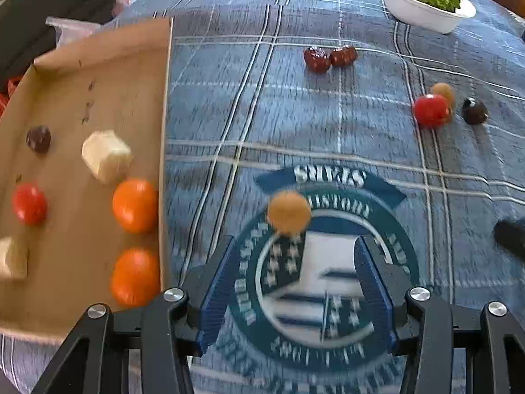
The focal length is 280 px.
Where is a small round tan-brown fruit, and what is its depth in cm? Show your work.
Pixel: (289, 212)
Opposite edges: (284, 235), (293, 190)
Size in pixels = √((293 − 284)² + (235 − 190)²) = 46 px
True size ≈ 2.6 cm
Distance from the camera = focal length × true size ÷ size in pixels = 280 × 2.6 ÷ 46 = 15.8 cm
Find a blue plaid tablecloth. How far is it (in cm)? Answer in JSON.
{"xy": [510, 162], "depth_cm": 20.2}
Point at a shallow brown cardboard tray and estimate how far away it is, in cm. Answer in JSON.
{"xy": [74, 77], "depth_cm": 23.2}
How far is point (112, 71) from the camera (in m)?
0.24
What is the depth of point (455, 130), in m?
0.22
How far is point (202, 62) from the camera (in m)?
0.25
